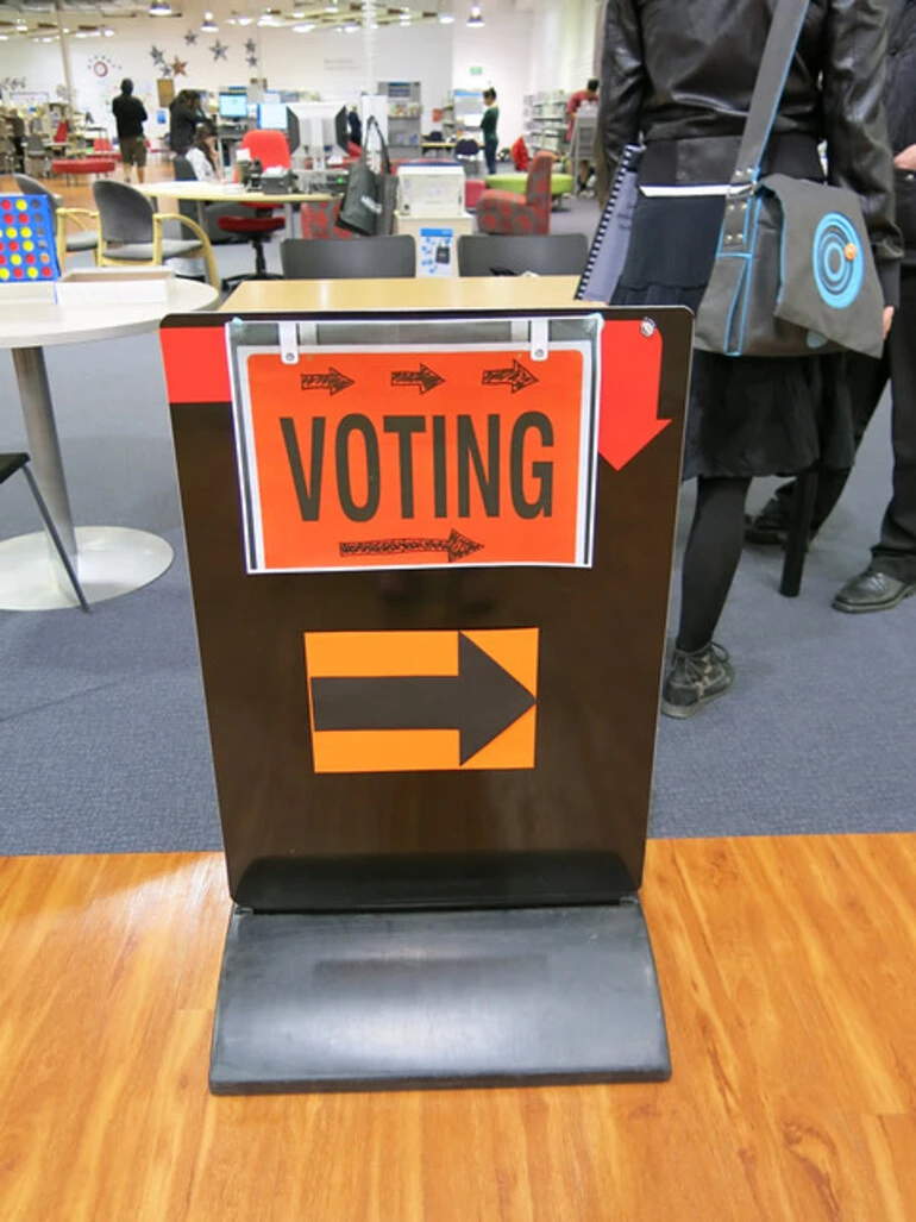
* **longest side of the black rubber sign base:** 2 feet
* **est. length of the spiral notebook:** 1 foot
* **shallower of the cardboard box and the orange voting poster seen at (x=416, y=456):** the orange voting poster
